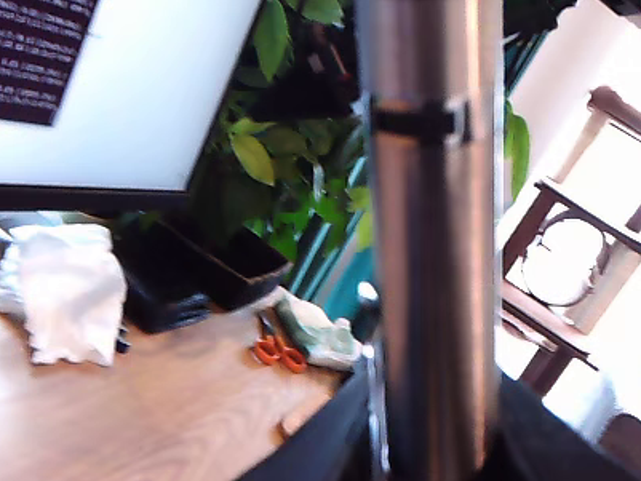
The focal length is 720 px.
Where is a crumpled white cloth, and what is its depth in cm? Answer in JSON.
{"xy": [64, 286], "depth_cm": 55.1}
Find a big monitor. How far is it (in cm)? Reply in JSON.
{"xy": [61, 8], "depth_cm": 41.5}
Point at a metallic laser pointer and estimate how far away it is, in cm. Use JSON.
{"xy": [430, 216], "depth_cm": 8.7}
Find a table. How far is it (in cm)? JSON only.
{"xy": [77, 430], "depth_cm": 48.0}
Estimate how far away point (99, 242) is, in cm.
59.7
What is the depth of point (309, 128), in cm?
69.4
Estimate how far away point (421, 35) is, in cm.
7.9
